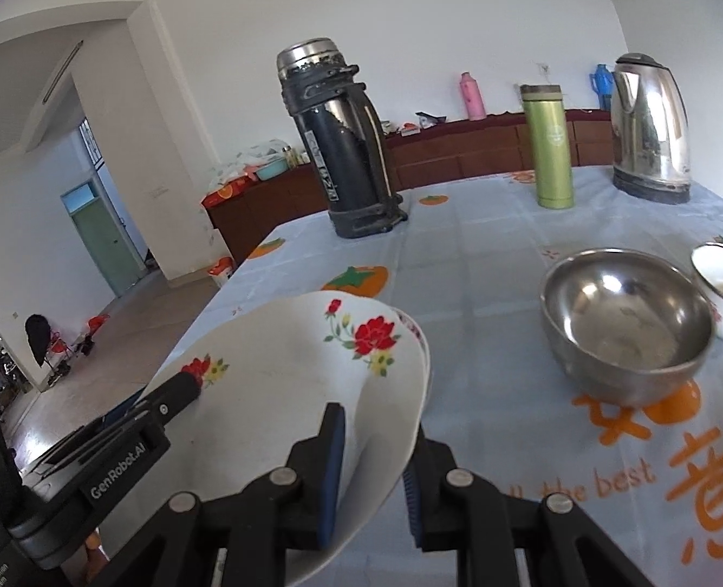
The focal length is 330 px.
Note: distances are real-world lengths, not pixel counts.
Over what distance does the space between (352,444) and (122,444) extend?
0.297 feet

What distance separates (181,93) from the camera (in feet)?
7.636

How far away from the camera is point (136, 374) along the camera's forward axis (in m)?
2.240

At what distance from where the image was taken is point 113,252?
4530 millimetres

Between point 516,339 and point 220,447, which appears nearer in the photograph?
point 220,447

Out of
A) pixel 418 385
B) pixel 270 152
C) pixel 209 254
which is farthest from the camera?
pixel 209 254

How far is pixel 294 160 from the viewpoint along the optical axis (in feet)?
7.863

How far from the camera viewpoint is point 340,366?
156 millimetres

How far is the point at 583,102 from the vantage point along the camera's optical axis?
68.95 inches

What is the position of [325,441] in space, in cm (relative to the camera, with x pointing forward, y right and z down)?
(8.9, -1.1, 4.3)

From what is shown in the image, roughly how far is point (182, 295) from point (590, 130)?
4003 mm

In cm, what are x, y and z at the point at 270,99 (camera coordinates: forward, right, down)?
(231.9, -73.8, -160.9)

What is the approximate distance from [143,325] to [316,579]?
3.839 metres

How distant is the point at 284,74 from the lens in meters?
0.414

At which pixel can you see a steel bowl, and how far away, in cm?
[626, 323], 17.5 cm

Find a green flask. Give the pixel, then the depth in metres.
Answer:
[550,144], 0.375 metres

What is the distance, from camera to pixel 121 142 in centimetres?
270.3

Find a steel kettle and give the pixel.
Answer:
(648, 134)

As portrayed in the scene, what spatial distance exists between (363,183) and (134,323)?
393.7cm

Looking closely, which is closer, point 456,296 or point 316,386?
point 316,386
